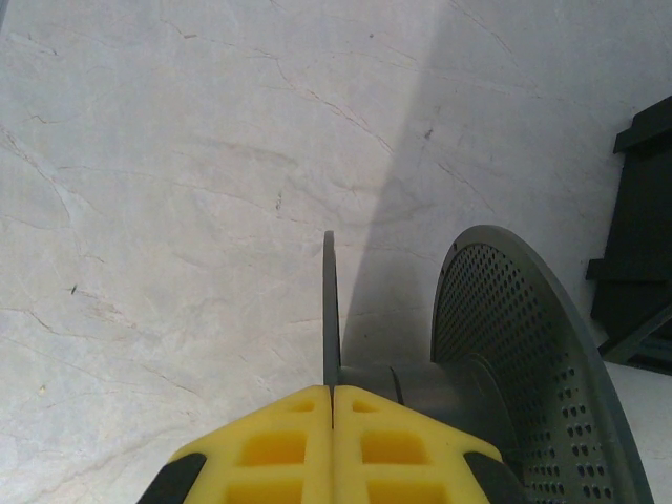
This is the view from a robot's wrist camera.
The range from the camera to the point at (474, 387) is 0.160 metres.
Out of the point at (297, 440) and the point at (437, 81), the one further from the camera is the point at (437, 81).
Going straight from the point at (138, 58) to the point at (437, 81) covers 0.213 metres.
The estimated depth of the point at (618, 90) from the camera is 0.290 metres.
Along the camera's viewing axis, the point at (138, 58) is 0.291 metres out.
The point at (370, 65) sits 0.291 metres from the camera.
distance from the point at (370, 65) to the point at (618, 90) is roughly 0.178 metres
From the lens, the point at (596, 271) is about 0.268 metres away.
